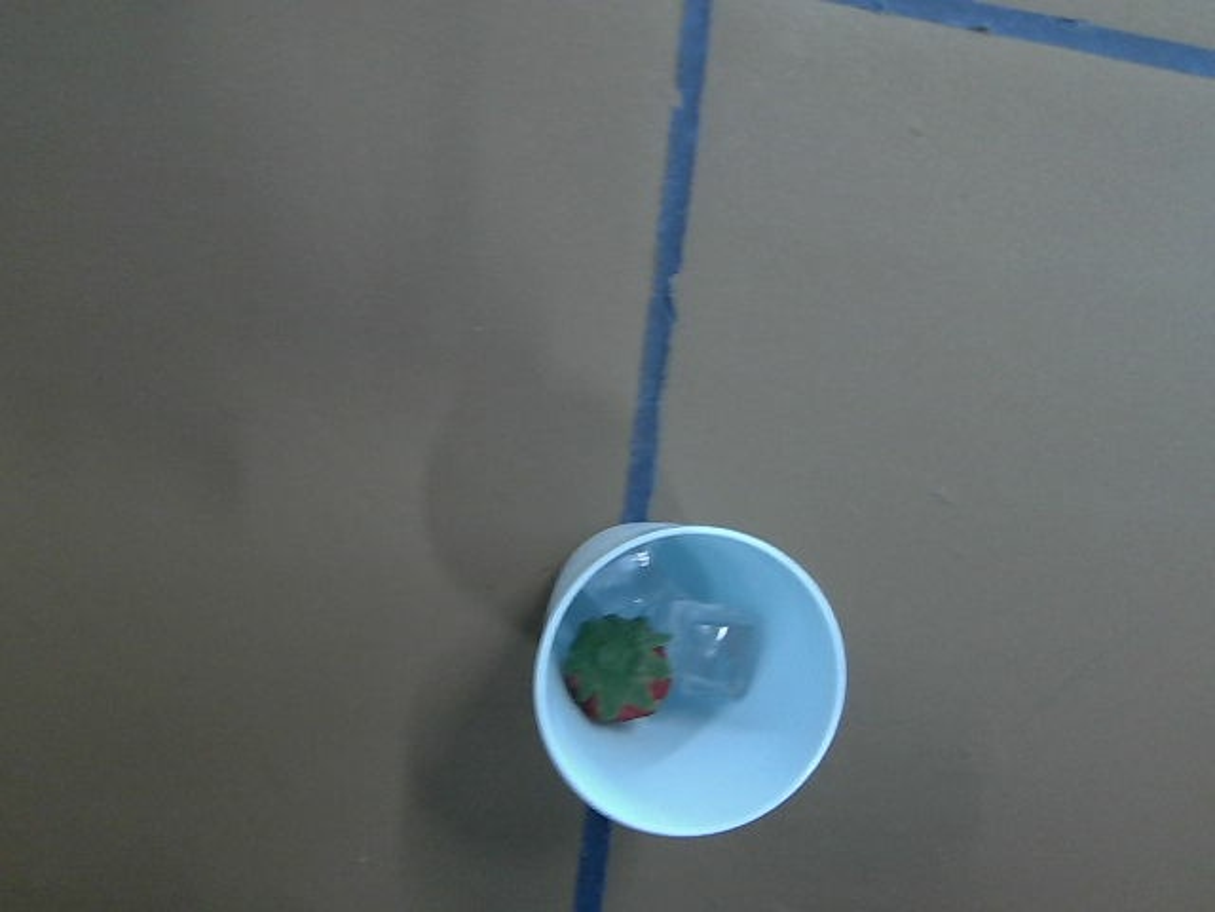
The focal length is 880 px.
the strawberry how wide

Roughly 3.4 cm.

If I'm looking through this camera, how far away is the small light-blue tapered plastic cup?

Roughly 24.7 cm.

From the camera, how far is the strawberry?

Roughly 27.6 cm.

